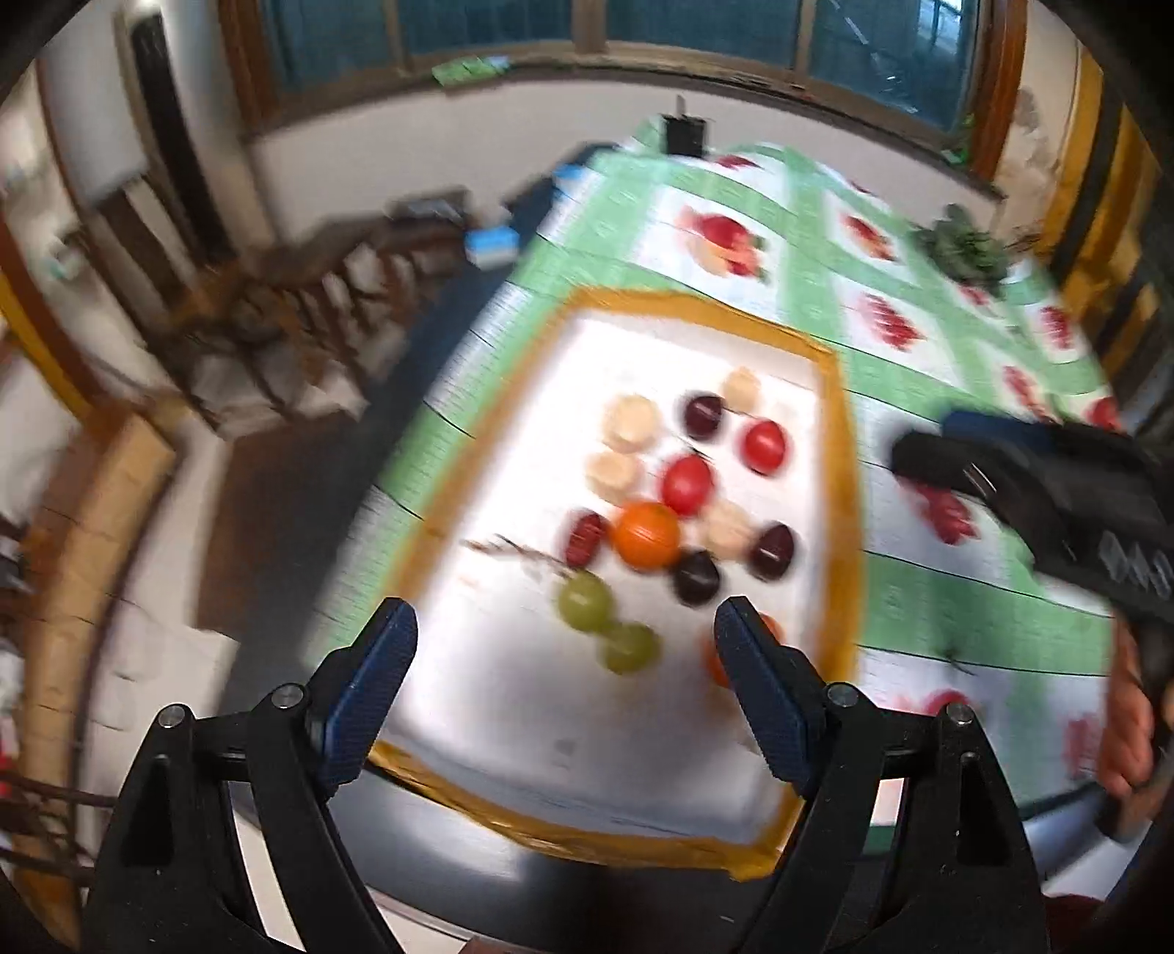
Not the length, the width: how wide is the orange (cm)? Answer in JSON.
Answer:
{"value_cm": 3.3}
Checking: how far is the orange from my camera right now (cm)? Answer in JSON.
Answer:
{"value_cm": 19.5}
